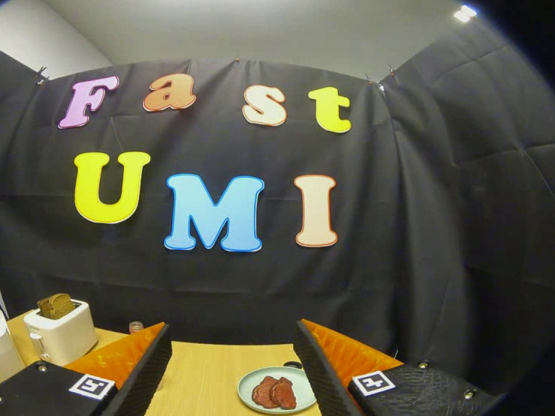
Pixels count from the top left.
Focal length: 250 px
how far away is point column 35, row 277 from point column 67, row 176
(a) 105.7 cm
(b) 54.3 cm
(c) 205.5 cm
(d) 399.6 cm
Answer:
(b) 54.3 cm
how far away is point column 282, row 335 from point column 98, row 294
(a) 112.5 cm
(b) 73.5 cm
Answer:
(b) 73.5 cm
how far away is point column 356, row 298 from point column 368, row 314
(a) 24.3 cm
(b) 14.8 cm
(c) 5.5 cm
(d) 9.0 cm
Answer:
(d) 9.0 cm
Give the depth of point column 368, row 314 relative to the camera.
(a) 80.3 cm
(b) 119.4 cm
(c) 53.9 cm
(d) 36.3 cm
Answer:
(a) 80.3 cm
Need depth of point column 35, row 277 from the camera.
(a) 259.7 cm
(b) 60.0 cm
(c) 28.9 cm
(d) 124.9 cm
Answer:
(b) 60.0 cm
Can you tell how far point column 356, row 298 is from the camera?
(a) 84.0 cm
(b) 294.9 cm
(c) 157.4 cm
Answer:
(a) 84.0 cm
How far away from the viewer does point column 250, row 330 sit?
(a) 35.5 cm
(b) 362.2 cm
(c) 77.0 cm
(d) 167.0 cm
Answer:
(c) 77.0 cm
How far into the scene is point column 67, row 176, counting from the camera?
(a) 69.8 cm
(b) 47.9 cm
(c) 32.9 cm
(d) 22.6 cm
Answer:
(a) 69.8 cm
